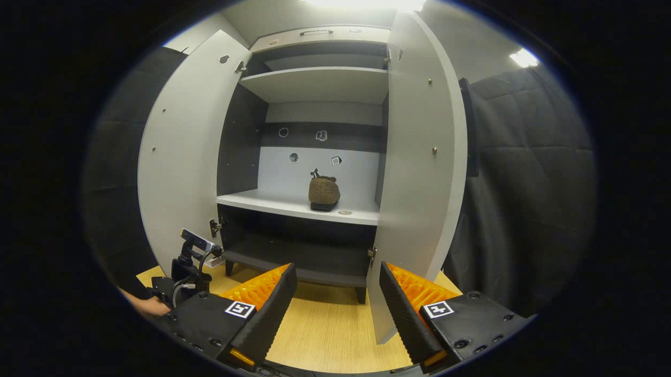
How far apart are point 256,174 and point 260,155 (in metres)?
0.096

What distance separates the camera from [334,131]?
0.675 m

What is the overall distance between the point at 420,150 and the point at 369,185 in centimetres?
53.0

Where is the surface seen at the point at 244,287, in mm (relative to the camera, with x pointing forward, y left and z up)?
(88, 64, -77)

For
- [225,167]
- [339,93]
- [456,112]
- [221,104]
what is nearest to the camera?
[456,112]

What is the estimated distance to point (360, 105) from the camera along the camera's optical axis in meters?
0.658

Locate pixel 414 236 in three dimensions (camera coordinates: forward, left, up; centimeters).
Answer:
(17.4, -9.0, -6.1)

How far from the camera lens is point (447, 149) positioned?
0.403 ft

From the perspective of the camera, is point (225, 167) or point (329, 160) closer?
point (225, 167)

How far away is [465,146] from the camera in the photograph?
4.28 inches

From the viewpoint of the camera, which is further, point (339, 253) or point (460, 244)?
point (460, 244)

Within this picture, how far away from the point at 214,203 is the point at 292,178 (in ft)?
1.168

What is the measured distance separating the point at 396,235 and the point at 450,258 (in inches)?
36.97

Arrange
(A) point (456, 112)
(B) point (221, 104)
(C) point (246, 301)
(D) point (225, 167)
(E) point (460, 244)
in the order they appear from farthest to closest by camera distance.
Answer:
(E) point (460, 244)
(D) point (225, 167)
(B) point (221, 104)
(A) point (456, 112)
(C) point (246, 301)

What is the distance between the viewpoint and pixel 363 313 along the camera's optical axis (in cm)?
34.1

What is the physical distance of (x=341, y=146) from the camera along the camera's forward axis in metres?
0.686

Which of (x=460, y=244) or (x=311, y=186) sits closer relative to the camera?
(x=311, y=186)

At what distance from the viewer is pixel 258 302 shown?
2.91 inches

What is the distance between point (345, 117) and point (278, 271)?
69.2 cm

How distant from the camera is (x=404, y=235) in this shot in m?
0.207

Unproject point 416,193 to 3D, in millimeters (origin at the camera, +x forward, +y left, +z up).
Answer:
(189, -97, -7)

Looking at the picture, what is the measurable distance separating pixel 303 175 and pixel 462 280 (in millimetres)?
1073

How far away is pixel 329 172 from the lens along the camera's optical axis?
2.300 feet
